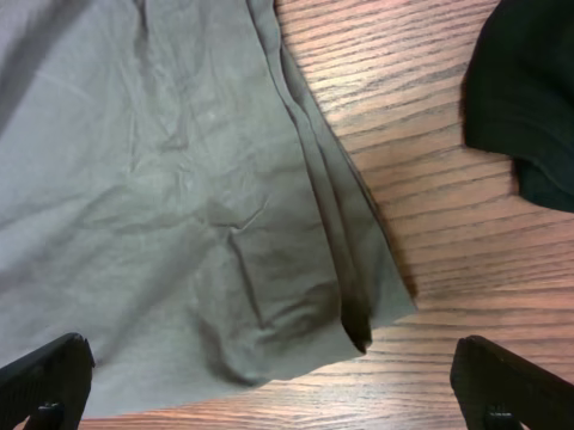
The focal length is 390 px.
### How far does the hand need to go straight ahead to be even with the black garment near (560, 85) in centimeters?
10.2cm

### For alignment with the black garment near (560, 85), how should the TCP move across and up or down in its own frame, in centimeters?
12.3cm to the right / 5.3cm up

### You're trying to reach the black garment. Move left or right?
Right

